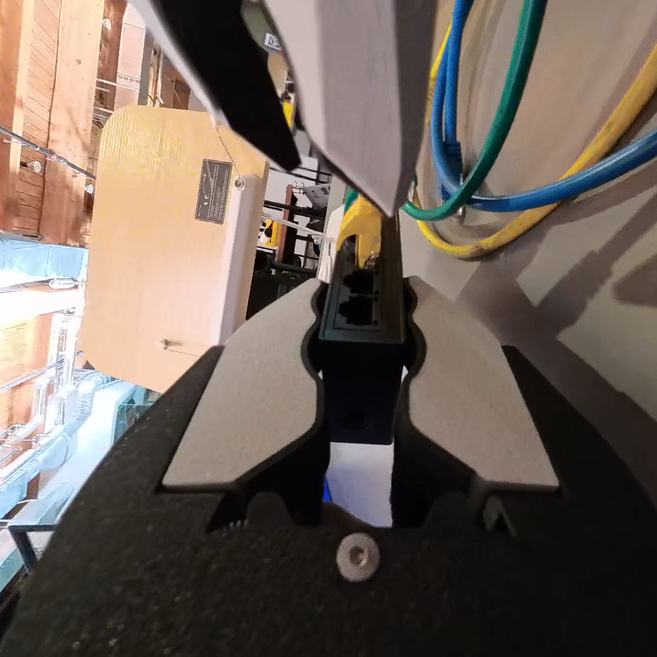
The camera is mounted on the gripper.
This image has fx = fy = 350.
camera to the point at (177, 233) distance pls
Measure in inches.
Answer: Approximately 17.5 in.
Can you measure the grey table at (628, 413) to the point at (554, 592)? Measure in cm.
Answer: 6.1 cm
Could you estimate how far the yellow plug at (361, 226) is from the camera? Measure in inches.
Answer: Depth: 4.3 in.
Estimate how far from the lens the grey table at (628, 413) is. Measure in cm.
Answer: Roughly 8.3 cm from the viewpoint.
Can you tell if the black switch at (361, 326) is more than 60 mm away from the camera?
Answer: Yes.
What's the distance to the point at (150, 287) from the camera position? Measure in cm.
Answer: 46.8 cm, roughly.
